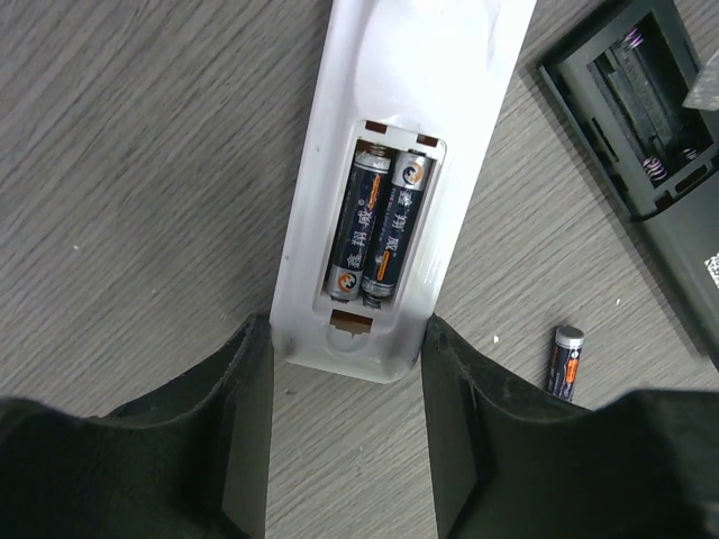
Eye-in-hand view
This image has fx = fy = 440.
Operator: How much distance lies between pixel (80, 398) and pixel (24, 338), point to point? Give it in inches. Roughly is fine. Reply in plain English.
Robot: Measured point to point, pixel (80, 398) and pixel (24, 338) are 1 inch apart.
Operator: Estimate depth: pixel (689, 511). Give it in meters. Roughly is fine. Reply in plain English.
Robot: The range from the camera to pixel (689, 511) is 0.03 meters.
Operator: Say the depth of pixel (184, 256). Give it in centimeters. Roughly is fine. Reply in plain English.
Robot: The z-distance from the camera to pixel (184, 256) is 14 centimeters.
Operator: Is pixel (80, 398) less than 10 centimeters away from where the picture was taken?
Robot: No
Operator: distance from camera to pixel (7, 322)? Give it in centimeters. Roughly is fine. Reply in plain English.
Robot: From the lens, pixel (7, 322) is about 14 centimeters away.
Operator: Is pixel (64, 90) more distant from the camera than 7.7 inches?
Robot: No
